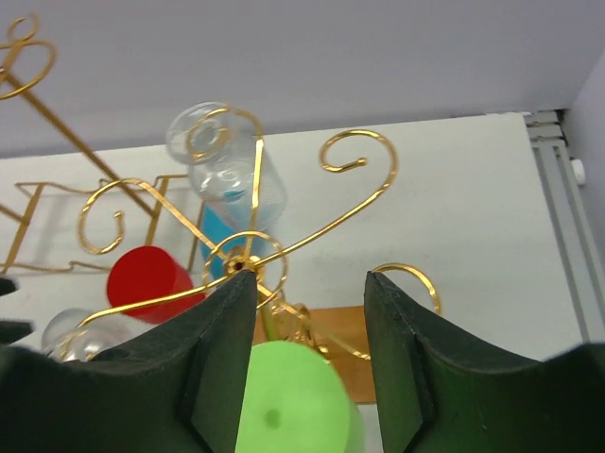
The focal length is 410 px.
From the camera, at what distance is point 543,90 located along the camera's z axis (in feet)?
2.051

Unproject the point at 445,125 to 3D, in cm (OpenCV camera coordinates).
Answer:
(23.8, -16.7, 67.2)

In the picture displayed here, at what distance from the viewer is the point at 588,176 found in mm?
603

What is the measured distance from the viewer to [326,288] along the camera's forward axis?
0.590 m

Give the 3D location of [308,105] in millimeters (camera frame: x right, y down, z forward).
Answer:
(11, -202, 681)

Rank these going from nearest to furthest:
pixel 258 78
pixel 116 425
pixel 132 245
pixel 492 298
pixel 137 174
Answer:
pixel 116 425, pixel 492 298, pixel 258 78, pixel 132 245, pixel 137 174

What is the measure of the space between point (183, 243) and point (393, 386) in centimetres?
61.3

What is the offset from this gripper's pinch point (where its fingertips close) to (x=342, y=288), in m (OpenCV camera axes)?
(0.055, 0.070, 0.436)

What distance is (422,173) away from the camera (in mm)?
643

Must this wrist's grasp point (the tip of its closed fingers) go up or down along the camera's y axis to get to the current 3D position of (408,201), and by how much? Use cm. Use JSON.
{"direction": "up", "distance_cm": 5.6}

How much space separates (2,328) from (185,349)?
0.381 m

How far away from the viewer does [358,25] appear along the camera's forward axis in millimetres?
541

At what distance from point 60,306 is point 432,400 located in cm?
72.4

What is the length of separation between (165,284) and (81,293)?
293mm

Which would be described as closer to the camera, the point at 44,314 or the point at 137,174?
the point at 44,314

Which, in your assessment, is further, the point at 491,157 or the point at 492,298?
the point at 491,157

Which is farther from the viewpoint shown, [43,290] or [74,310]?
[43,290]

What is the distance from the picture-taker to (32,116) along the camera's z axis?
0.727 meters

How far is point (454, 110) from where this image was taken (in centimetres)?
67.6

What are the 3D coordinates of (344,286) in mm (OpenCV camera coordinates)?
(61, 86, 586)

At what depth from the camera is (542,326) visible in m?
0.512

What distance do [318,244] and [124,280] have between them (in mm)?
276

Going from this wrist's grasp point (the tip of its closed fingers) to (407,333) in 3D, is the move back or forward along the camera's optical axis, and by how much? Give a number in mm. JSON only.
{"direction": "back", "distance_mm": 63}

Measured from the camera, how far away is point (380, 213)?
2.052ft

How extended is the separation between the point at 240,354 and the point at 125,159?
0.741m

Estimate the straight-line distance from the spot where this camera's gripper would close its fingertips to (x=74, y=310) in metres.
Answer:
0.394

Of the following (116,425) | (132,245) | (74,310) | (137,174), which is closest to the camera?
(116,425)
